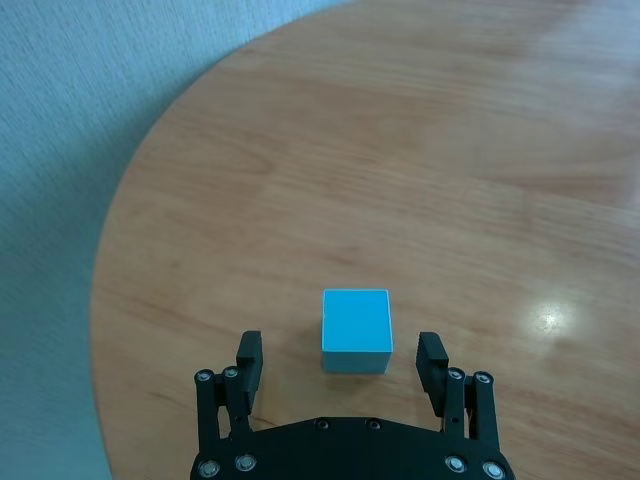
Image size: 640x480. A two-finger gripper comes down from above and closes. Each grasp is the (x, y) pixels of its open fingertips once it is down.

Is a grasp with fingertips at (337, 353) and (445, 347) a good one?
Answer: No

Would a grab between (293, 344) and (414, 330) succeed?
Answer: Yes

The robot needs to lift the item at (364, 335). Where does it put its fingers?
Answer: [[301, 339], [408, 339]]

